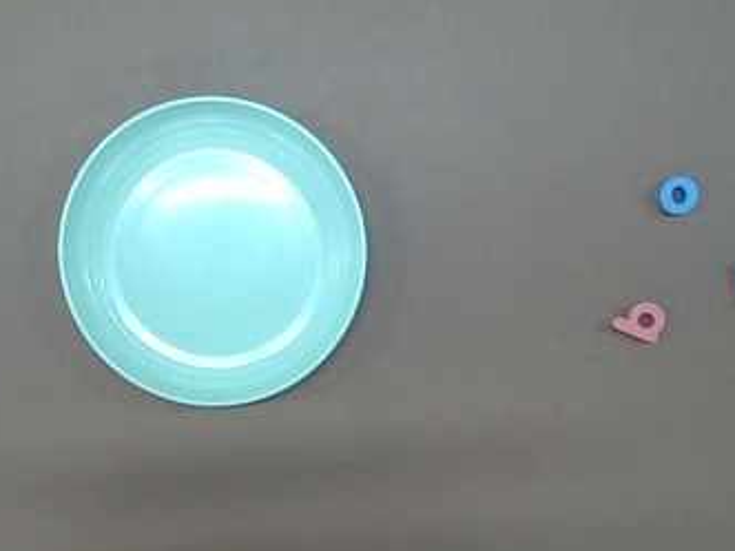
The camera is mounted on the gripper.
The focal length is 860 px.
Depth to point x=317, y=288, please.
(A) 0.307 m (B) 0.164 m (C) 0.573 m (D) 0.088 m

(C) 0.573 m

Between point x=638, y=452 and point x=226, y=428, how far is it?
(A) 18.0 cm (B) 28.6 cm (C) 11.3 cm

(B) 28.6 cm

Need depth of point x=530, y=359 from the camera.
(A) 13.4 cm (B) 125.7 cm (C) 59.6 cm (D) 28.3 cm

(C) 59.6 cm

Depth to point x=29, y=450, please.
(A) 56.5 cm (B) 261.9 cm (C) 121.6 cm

(A) 56.5 cm

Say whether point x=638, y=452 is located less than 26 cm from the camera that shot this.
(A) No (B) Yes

(A) No

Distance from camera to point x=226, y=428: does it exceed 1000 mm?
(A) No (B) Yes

(A) No

